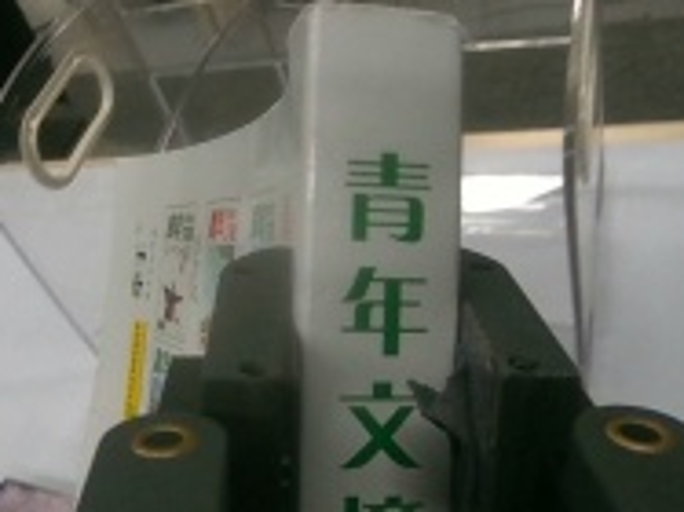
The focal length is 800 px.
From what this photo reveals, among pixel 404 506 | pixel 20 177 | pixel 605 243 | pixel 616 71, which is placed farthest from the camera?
pixel 616 71

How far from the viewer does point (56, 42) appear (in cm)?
36.4

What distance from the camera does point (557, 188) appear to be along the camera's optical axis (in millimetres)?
418

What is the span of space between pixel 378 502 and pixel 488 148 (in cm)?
38.1

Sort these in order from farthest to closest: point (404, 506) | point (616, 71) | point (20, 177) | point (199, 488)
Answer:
1. point (616, 71)
2. point (20, 177)
3. point (404, 506)
4. point (199, 488)

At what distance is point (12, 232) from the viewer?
0.34 metres

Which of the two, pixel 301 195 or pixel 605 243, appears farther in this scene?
pixel 605 243

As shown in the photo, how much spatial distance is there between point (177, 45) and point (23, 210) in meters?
0.12

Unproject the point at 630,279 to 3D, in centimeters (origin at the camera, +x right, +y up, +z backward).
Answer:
(13.1, -1.1, -37.2)

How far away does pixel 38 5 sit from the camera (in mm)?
2317

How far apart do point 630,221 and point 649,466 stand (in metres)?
0.35

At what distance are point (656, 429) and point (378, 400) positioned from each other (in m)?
0.03

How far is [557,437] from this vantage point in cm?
7.9

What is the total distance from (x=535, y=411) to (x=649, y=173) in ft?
1.20

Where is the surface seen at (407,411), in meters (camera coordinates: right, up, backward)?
(0.007, -0.018, -0.090)

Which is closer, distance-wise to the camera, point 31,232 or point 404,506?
point 404,506

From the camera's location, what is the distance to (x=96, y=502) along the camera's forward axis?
6.0cm

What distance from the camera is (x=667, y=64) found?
4.770ft

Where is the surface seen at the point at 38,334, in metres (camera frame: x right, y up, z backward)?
(-0.177, -0.046, -0.450)

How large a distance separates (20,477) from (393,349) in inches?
13.81

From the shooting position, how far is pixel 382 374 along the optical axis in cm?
9.0

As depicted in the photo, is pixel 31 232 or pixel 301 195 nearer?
pixel 301 195

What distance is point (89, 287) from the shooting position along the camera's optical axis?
39.0 cm
